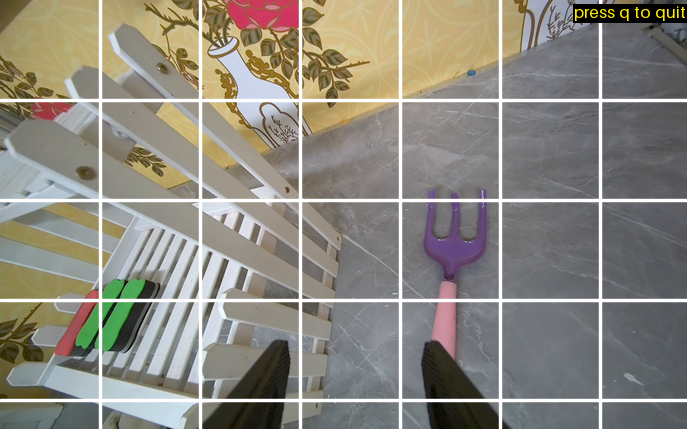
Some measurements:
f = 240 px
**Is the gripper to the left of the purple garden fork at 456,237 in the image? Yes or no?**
Yes

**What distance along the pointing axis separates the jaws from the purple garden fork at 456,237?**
Approximately 19.8 cm

